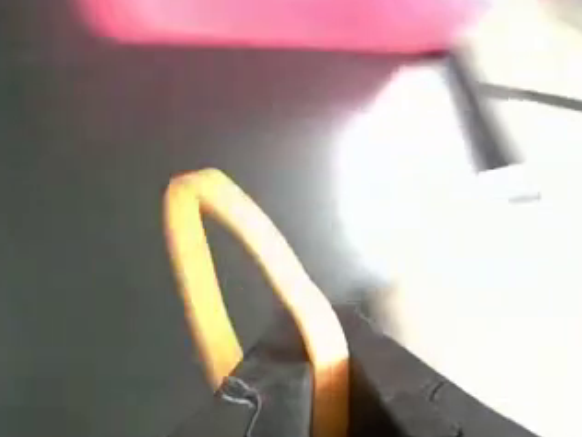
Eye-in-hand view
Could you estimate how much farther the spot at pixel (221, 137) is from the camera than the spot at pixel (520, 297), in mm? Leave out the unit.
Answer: 39
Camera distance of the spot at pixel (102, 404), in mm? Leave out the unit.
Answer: 198
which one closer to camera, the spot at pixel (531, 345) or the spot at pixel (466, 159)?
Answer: spot at pixel (531, 345)
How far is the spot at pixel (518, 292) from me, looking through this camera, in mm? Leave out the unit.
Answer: 242
